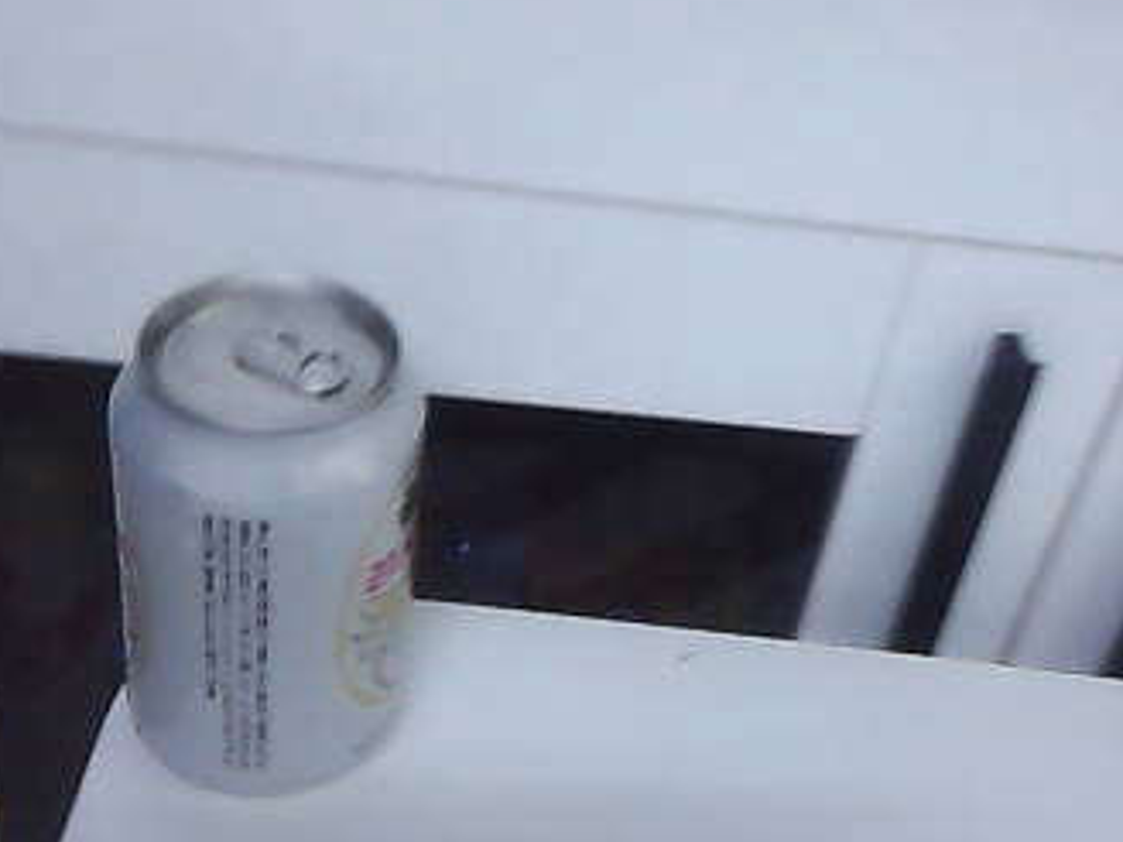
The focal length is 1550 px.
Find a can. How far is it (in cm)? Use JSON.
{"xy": [265, 405], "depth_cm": 30.8}
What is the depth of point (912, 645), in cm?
47.7
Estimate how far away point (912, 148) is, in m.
0.380
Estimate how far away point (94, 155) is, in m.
0.372
